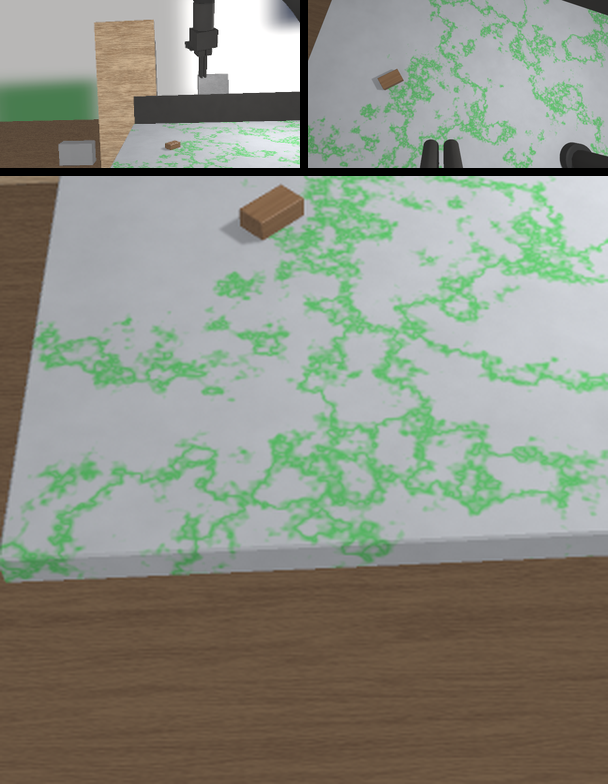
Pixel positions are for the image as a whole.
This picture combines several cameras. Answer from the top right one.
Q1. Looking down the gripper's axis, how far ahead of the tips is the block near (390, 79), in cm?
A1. 25.5 cm.

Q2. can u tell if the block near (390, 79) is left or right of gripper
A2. Looks like left.

